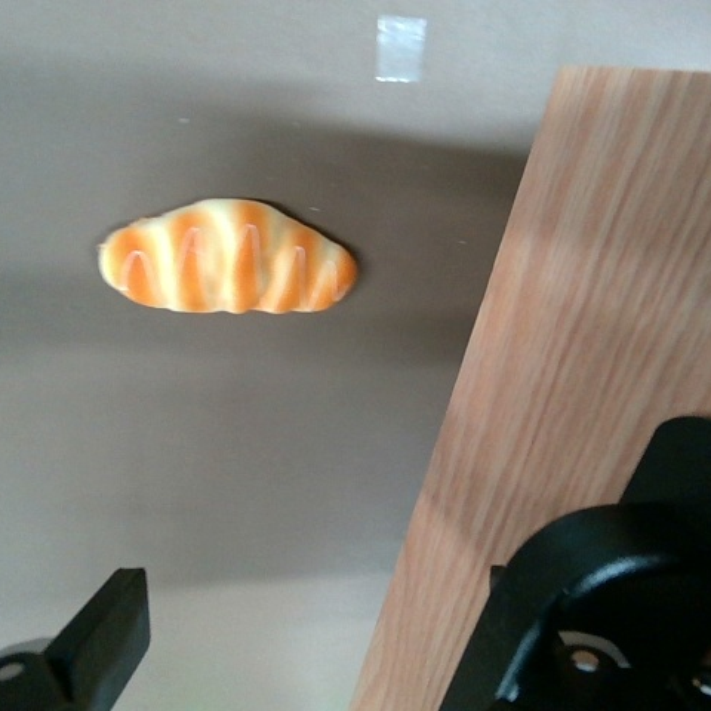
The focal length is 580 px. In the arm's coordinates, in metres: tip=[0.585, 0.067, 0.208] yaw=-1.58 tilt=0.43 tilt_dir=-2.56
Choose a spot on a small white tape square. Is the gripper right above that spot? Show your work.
Small white tape square: pixel (400, 48)
Going straight down, the gripper lands at: (249, 304)
Offset right in the picture ≈ 0.095 m
Offset up in the picture ≈ 0.122 m
Picture right, in the arm's axes = (cos(yaw), sin(yaw)) = (cos(-1.58), sin(-1.58)) = (-0.009, -1.000)
Picture up, in the arm's axes = (-sin(yaw), cos(yaw)) = (1.000, -0.009)
Move = offset right × picture right + offset up × picture up = 0.095 × (-0.009, -1.000) + 0.122 × (1.000, -0.009) = (0.121, -0.096) m
Target = tip + move = (0.585, 0.067) + (0.121, -0.096) = (0.706, -0.029) m
Length of the move = √(0.121² + (-0.096)²) = 0.154 m
Lined up (within 0.02 m)? 0.154 ≥ 0.02, so no
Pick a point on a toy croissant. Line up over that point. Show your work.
Toy croissant: pixel (227, 258)
Going straight down, the gripper lands at: (249, 304)
Offset right in the picture ≈ -0.009 m
Offset up in the picture ≈ 0.028 m
Picture right, in the arm's axes = (cos(yaw), sin(yaw)) = (cos(-1.58), sin(-1.58)) = (-0.009, -1.000)
Picture up, in the arm's axes = (-sin(yaw), cos(yaw)) = (1.000, -0.009)
Move = offset right × picture right + offset up × picture up = -0.009 × (-0.009, -1.000) + 0.028 × (1.000, -0.009) = (0.028, 0.009) m
Target = tip + move = (0.585, 0.067) + (0.028, 0.009) = (0.613, 0.076) m
Length of the move = √(0.028² + 0.009²) = 0.029 m
Already lined up (within 0.02 m)? 0.029 ≥ 0.02, so no
